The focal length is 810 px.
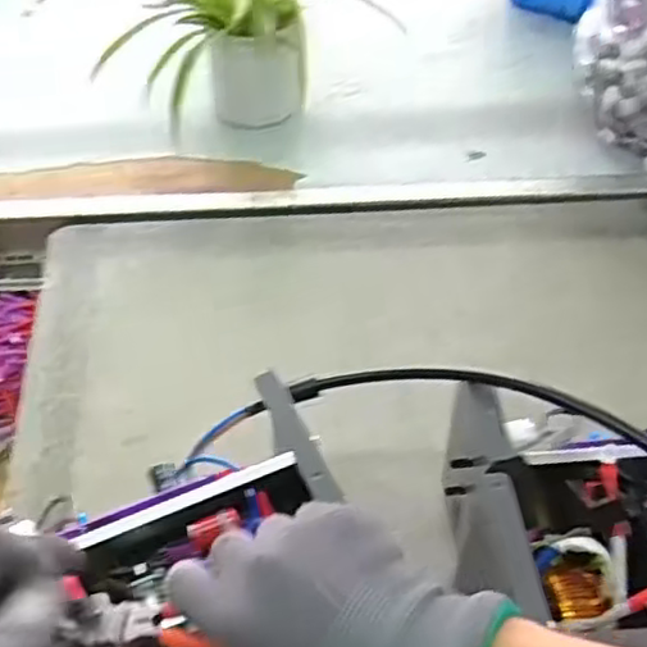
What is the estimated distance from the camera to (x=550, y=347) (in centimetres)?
71.8

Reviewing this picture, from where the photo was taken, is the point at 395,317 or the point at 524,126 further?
the point at 524,126

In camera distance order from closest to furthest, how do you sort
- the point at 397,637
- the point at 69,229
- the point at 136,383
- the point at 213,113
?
1. the point at 397,637
2. the point at 136,383
3. the point at 69,229
4. the point at 213,113

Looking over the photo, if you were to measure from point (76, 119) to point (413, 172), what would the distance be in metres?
0.34

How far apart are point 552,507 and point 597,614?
0.12 meters

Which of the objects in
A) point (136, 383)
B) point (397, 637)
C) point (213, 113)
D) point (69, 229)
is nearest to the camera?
point (397, 637)

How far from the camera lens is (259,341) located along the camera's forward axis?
72.9 centimetres

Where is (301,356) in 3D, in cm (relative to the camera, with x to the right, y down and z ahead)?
(-2.0, 3.1, 71.5)

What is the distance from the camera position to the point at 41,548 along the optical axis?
0.35m

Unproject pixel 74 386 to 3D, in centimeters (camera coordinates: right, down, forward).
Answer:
(-20.9, 5.3, 66.9)

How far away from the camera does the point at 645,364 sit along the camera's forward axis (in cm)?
69.8

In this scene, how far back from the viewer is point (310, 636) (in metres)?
0.30

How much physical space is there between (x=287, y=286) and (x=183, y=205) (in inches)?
5.62

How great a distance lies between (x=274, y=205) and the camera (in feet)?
2.71

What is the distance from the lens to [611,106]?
0.82m

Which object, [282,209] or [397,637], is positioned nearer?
[397,637]

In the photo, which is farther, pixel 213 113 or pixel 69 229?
pixel 213 113

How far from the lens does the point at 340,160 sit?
87.9cm

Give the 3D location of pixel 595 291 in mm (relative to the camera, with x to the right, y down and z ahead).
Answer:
(229, -22, 735)

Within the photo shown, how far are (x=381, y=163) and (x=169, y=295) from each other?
0.27 m

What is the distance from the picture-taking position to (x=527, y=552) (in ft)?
1.39

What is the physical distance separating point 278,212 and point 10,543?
533 mm

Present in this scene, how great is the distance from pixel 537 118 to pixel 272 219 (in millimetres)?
288
